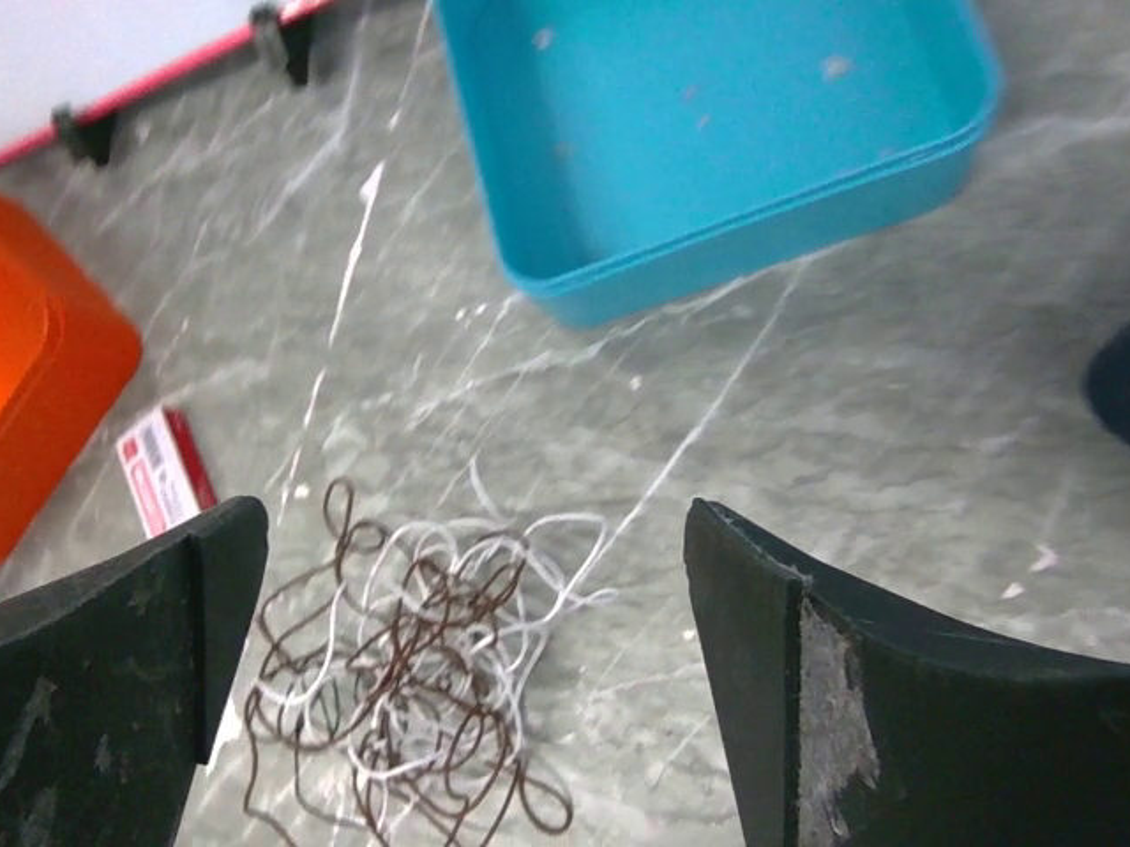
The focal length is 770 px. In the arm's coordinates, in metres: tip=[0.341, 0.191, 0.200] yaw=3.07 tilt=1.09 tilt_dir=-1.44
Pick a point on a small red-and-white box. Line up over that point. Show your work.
Small red-and-white box: at (168, 484)
Spot straight below the gripper: (654, 539)
Error right in the image ≈ -0.253 m
Error up in the image ≈ 0.030 m
Image right, in the arm's axes = (cos(yaw), sin(yaw)) = (cos(3.07), sin(3.07)) = (-0.997, 0.072)
Image up, in the arm's axes = (-sin(yaw), cos(yaw)) = (-0.072, -0.997)
Move = error right × image right + error up × image up = -0.253 × (-0.997, 0.072) + 0.030 × (-0.072, -0.997) = (0.250, -0.048) m
New position = tip + move = (0.341, 0.191) + (0.250, -0.048) = (0.591, 0.143) m
Distance to move = √(0.250² + (-0.048)²) = 0.255 m
Lined up before moving (within 0.02 m)? 0.255 ≥ 0.02, so no
